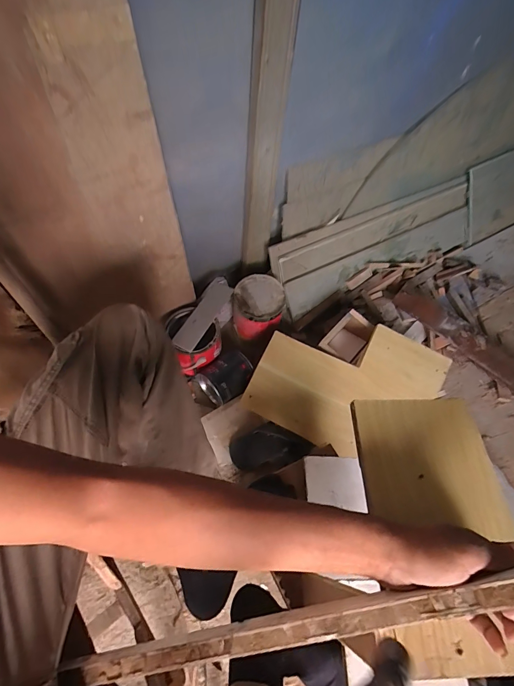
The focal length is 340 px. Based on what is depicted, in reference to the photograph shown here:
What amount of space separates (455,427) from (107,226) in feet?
2.283

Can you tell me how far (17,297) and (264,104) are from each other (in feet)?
2.068

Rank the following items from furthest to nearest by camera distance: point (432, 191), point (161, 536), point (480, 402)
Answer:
point (432, 191) > point (480, 402) > point (161, 536)

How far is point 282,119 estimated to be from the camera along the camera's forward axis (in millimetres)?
808

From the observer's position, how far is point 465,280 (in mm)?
1293

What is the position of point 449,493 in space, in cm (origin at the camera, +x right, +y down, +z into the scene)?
(21.0, 16.4, 37.2)

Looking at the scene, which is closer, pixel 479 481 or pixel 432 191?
pixel 479 481

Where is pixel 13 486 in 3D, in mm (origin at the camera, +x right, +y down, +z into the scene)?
(-166, 98, 233)

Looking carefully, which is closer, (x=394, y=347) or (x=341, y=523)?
(x=341, y=523)

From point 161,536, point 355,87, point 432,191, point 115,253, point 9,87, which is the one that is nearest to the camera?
point 161,536

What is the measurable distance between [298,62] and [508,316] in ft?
3.633

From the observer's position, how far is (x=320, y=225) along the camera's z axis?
110.5cm

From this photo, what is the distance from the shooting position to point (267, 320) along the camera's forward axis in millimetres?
987

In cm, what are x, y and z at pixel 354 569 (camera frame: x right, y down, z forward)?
(8.6, 20.1, 30.4)

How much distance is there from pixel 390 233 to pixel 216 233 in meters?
0.631

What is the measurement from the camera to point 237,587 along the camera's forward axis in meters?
0.575

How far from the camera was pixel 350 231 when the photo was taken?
115.1 centimetres

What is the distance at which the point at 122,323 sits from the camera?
0.498 metres

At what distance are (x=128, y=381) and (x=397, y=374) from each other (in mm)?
714

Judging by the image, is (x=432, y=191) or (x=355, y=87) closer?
(x=355, y=87)

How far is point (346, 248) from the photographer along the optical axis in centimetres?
115.5

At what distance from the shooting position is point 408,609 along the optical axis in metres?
0.282

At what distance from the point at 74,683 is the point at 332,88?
117.3 centimetres
